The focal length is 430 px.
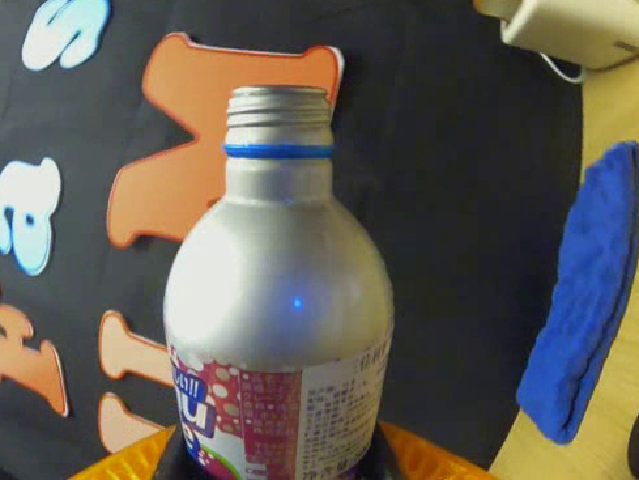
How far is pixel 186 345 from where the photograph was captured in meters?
0.096

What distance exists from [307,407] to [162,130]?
628 mm

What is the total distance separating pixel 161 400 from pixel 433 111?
0.674 metres

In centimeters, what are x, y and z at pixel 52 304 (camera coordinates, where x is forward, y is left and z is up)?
(68.1, 51.1, -14.0)

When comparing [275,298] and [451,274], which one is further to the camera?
[451,274]

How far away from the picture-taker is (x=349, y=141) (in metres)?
0.582

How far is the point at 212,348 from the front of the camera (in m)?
0.091

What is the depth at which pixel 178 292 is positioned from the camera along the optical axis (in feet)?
0.326

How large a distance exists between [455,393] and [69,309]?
0.681 m

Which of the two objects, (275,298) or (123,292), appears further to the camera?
(123,292)

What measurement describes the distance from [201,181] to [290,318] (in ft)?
1.780

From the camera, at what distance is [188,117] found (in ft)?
1.970

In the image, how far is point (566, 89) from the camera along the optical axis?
20.64 inches

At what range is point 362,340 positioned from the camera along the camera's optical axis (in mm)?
97

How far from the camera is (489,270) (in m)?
0.548

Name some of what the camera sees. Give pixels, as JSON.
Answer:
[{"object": "silver water bottle", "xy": [276, 296]}]

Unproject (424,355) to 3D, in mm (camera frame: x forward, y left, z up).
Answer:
(552, -149, -179)
